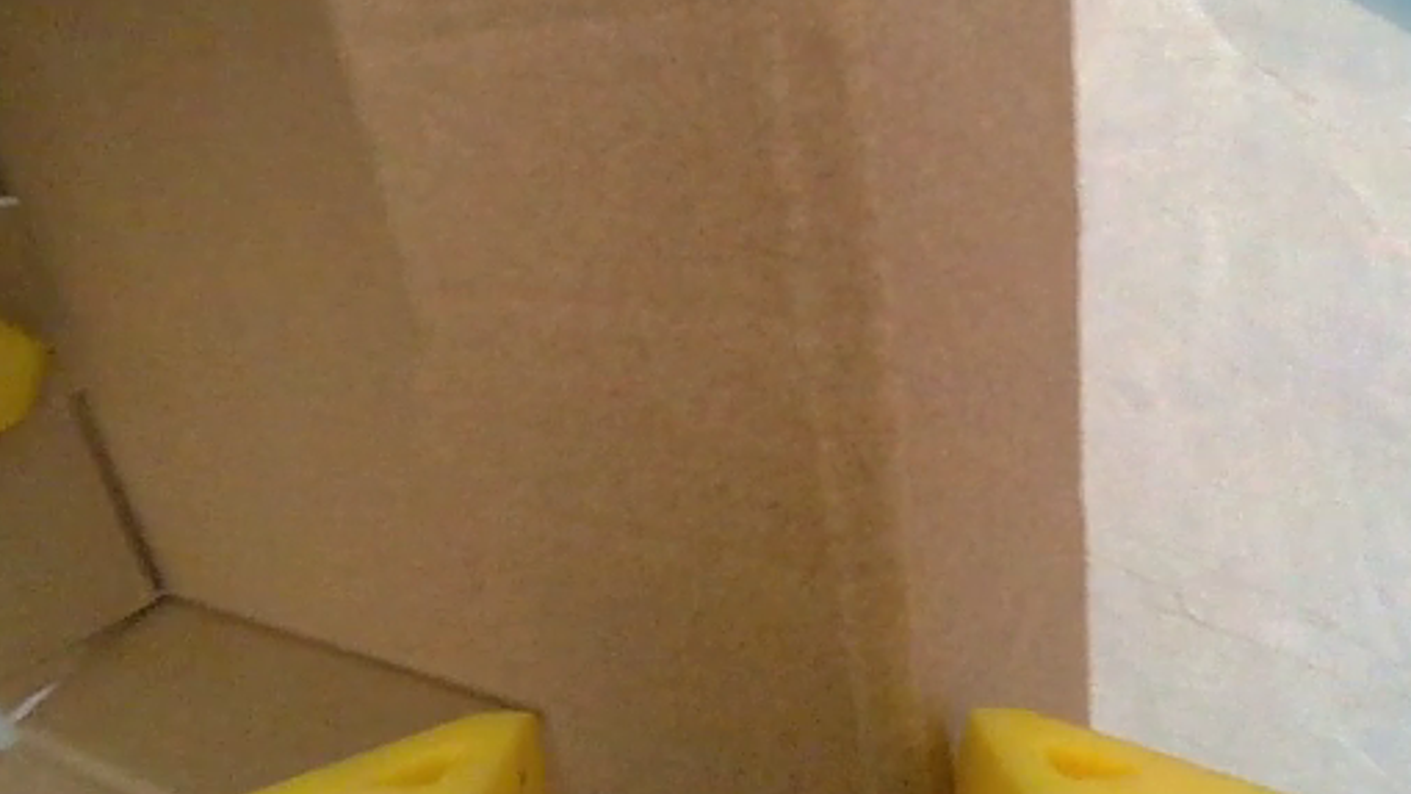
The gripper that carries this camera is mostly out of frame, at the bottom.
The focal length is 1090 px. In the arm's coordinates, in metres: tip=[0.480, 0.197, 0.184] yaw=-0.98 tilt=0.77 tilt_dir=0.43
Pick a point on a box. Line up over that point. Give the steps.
Box: at (518, 106)
Going straight down, the gripper lands at: (748, 767)
Error right in the image ≈ -0.020 m
Error up in the image ≈ 0.046 m
Image right, in the arm's axes = (cos(yaw), sin(yaw)) = (cos(-0.98), sin(-0.98)) = (0.557, -0.830)
Image up, in the arm's axes = (-sin(yaw), cos(yaw)) = (0.830, 0.557)
Move = error right × image right + error up × image up = -0.020 × (0.557, -0.830) + 0.046 × (0.830, 0.557) = (0.027, 0.042) m
Goal = tip + move = (0.480, 0.197) + (0.027, 0.042) = (0.507, 0.239) m
Distance to move = √(0.027² + 0.042²) = 0.050 m
Already lined up (within 0.02 m)? 0.050 ≥ 0.02, so no
